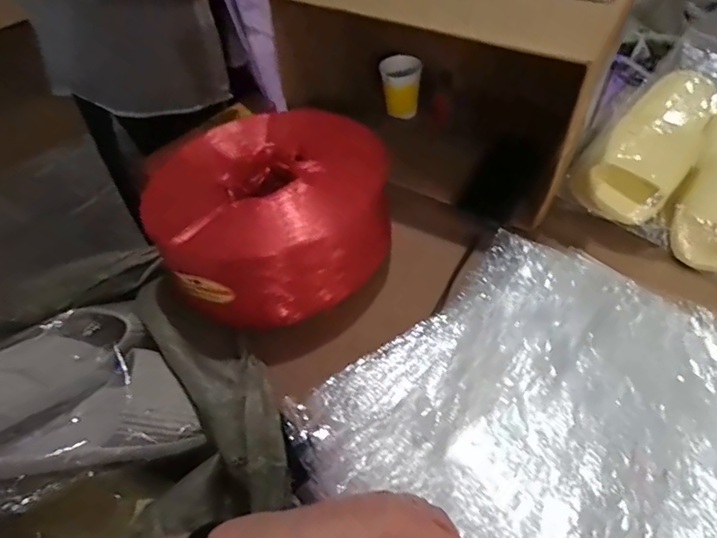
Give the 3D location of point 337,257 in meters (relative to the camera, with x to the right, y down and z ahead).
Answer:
(-0.023, -0.013, 0.552)

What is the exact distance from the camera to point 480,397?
0.479 m

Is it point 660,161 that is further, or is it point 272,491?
point 660,161

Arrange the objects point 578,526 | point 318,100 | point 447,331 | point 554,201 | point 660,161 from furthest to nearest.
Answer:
point 318,100 > point 554,201 > point 660,161 > point 447,331 > point 578,526

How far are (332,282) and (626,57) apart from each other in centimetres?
73.6

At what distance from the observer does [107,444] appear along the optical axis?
493mm

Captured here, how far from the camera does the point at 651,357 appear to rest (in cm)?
48.7

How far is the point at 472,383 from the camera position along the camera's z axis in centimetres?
48.8

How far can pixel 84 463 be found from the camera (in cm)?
48.7

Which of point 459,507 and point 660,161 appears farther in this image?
point 660,161

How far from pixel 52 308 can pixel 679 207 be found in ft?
2.567

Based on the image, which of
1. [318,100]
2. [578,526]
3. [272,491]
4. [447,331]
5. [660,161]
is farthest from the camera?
[318,100]

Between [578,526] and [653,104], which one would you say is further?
[653,104]

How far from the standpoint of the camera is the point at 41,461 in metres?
0.474

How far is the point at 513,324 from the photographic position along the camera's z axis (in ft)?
1.717

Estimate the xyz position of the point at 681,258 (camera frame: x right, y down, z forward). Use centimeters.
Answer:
(40.8, -1.3, 59.8)

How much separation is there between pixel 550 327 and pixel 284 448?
305 millimetres

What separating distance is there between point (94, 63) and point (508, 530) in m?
0.871

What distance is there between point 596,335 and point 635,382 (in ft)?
0.194

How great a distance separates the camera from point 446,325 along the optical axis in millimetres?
545

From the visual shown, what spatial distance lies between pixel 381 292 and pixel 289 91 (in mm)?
373

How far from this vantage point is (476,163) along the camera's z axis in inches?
27.57

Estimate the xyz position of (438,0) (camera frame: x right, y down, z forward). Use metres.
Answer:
(0.097, -0.325, 0.589)
